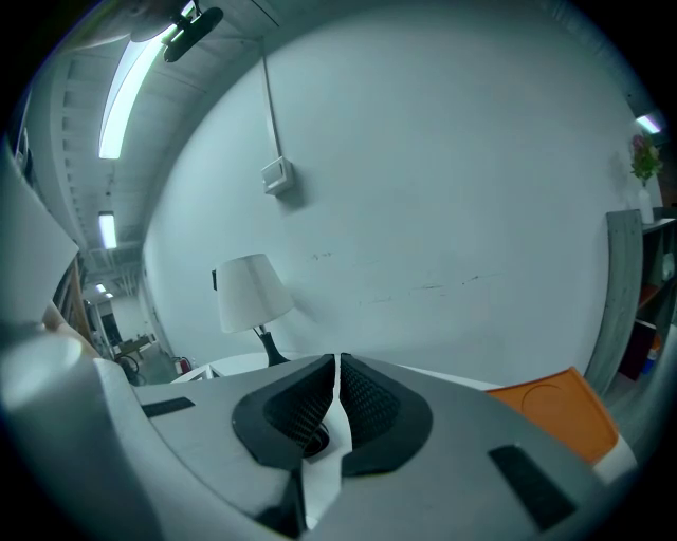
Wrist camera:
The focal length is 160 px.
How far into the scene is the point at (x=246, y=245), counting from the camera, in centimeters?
54.5

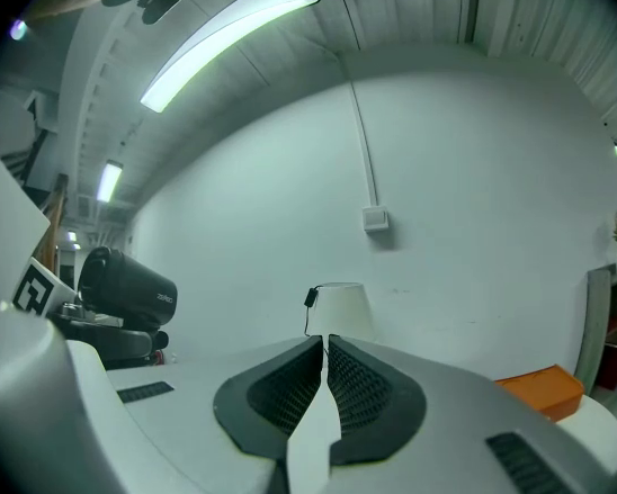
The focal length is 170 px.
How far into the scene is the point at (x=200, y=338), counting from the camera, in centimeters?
99.2

